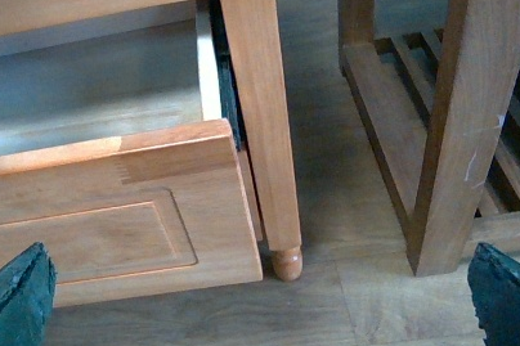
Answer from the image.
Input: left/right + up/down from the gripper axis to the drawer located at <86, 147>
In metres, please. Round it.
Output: 0.07 m to the left, 0.06 m down
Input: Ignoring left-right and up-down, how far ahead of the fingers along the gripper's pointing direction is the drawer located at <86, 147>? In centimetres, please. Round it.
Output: 15 cm
